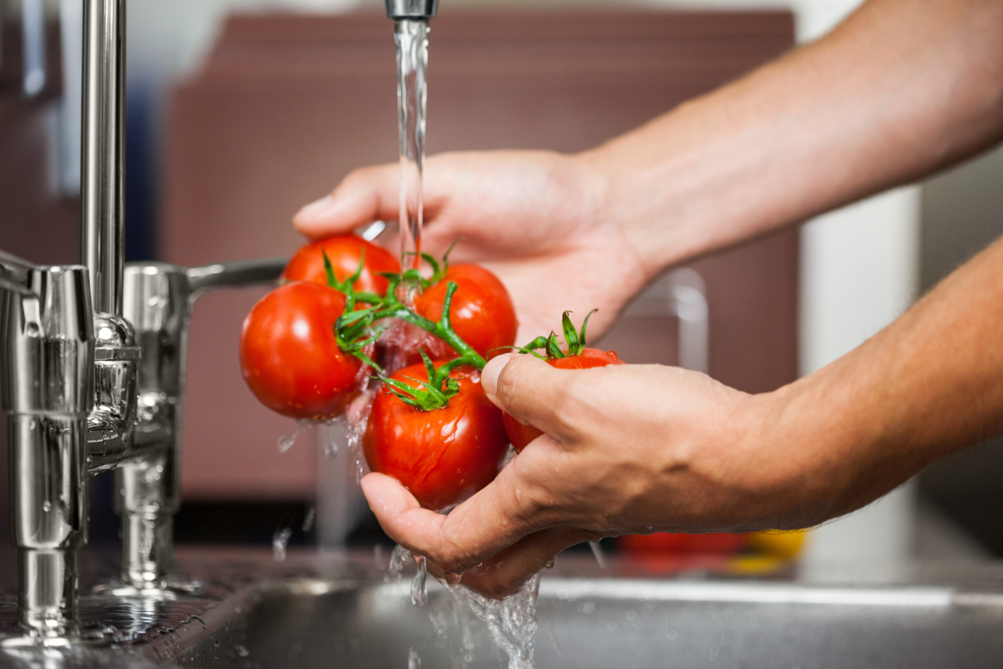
| camera depth of the ripe red tomato seen at [436, 440] | 644 millimeters |
| measured depth of the spot at [850, 478] | 602 millimeters |
| 3D distance between the spot at [713, 486] and the ripe red tomato seen at [436, 440] | 119 millimeters |
| the spot at [713, 486] depth estimate | 606 millimeters |
| the spot at [768, 486] camera distance | 603 millimeters |
| dist the spot at [850, 478] to the spot at [768, 486] | 32 millimeters |
| the spot at [402, 428] z distance from camera | 651 millimeters |
